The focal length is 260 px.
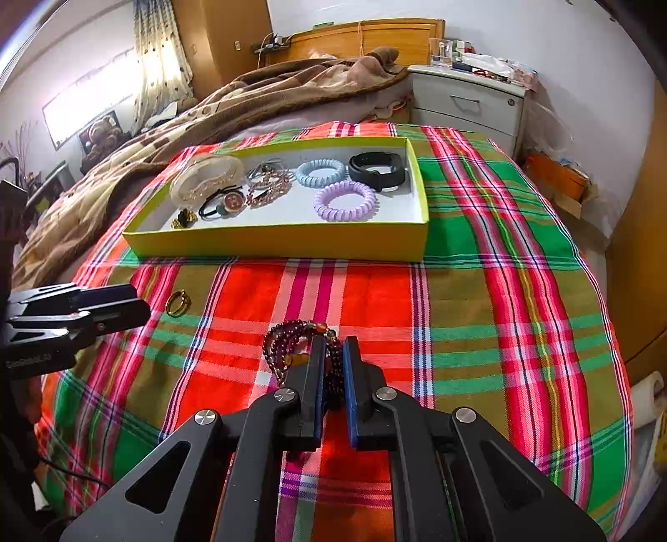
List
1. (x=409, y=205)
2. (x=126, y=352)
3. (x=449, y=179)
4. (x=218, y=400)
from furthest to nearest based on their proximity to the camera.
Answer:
1. (x=449, y=179)
2. (x=409, y=205)
3. (x=126, y=352)
4. (x=218, y=400)

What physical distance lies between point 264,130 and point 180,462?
25.46 inches

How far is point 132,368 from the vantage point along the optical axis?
0.444ft

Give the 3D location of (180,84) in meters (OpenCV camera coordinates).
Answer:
(-1.451, -1.873, 1.598)

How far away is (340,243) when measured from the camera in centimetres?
16.1

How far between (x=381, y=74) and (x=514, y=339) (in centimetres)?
92.7

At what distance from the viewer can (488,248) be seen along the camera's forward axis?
16.5cm

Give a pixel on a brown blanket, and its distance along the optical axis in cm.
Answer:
(258, 100), 55.0 cm

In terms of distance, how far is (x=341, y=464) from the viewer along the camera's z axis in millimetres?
96

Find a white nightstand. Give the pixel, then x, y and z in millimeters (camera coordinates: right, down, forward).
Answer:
[467, 104], at (431, -557, 589)

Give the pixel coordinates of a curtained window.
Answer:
(158, 62)

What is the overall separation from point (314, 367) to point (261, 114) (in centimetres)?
64.5

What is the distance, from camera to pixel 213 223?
0.223 meters

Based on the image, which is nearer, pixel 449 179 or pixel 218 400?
pixel 218 400

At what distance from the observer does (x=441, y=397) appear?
0.364 feet

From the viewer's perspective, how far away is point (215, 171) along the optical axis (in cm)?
25.2

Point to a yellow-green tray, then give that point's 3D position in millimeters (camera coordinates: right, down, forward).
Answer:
(283, 244), at (-32, -24, 169)

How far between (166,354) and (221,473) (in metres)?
0.119

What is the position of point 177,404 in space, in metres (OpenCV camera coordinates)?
(-0.091, 0.073, 0.118)

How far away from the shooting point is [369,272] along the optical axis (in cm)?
16.5

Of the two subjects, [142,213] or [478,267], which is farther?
[142,213]
